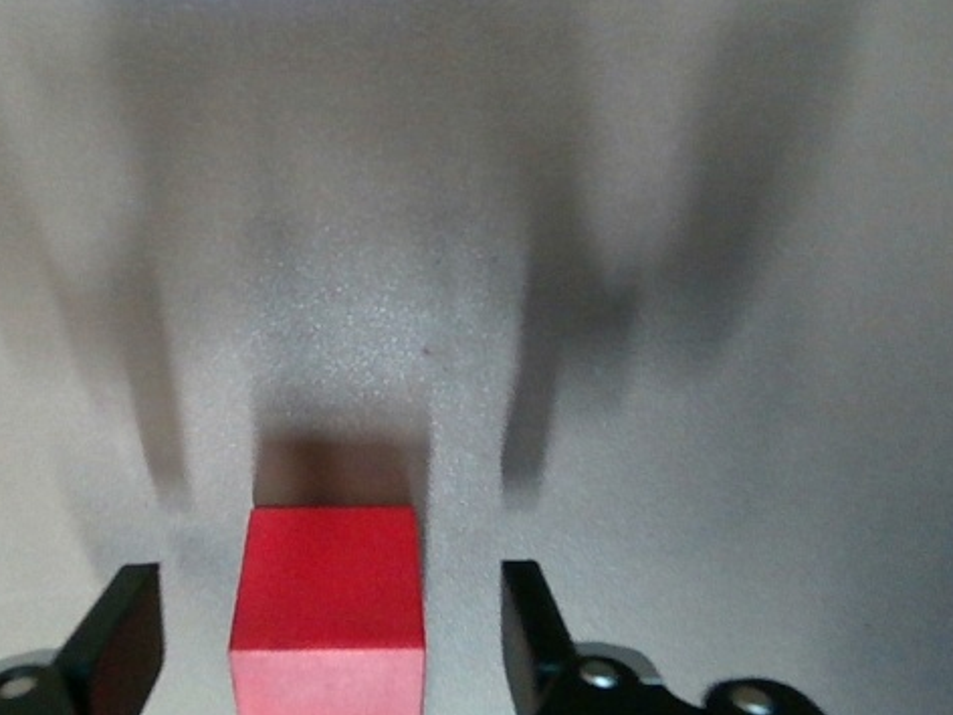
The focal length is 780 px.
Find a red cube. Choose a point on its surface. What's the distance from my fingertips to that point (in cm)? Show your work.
Where the fingertips would meet: pixel (330, 591), depth: about 16.4 cm
Red cube: pixel (326, 641), depth: about 13.5 cm
Forward = object depth - fingertip depth = 13.5 - 16.4 = -2.9 cm
Right of the fingertips: about 0.1 cm
Down from the fingertips: about -0.2 cm
Straight-line distance = sqrt(forward^2 + right^2 + down^2) = sqrt((-2.9)^2 + 0.1^2 + (-0.2)^2) = 2.9 cm
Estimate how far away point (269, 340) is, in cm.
14.7
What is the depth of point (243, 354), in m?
0.148
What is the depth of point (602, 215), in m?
0.133
